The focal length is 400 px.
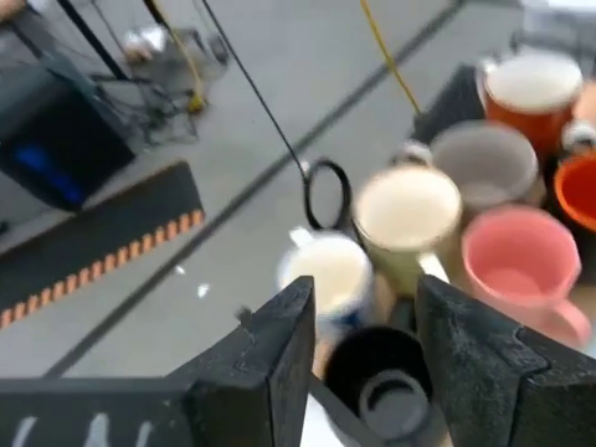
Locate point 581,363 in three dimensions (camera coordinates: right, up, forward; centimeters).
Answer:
(4.4, -2.2, 5.8)

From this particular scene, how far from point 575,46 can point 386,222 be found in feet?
3.688

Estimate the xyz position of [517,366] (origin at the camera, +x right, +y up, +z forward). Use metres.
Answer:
(0.033, -0.022, 0.058)

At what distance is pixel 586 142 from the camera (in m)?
0.350

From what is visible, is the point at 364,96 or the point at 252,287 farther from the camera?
the point at 364,96

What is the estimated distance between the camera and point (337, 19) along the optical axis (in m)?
2.608

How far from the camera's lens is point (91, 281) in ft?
6.200

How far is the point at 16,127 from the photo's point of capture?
6.332 ft

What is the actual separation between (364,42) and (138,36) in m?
1.596

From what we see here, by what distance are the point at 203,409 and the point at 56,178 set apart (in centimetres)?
243.3

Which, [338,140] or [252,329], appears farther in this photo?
[338,140]

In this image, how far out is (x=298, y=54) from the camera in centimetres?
250.1

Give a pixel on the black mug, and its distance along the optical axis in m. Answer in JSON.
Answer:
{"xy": [381, 385], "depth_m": 0.344}

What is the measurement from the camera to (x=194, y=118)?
2.430 m

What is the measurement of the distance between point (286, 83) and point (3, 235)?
5.781 feet

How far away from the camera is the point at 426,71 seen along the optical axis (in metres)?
2.010

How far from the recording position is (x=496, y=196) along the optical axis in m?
0.364

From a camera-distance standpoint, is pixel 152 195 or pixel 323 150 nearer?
pixel 323 150
